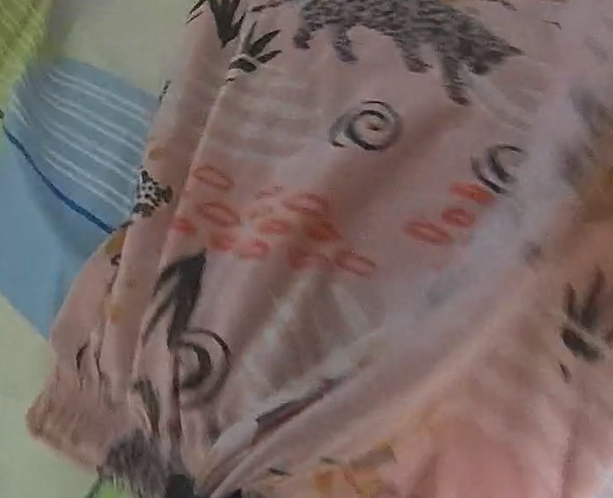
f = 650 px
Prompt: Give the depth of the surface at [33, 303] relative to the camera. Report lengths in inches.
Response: 12 in.

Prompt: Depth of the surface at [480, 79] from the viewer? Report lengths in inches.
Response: 12 in.

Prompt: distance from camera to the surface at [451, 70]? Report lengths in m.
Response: 0.31 m.

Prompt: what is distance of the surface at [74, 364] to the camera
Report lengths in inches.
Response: 12 in.

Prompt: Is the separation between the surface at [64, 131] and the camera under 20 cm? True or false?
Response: False.

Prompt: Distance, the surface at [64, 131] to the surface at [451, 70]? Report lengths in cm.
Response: 21 cm.

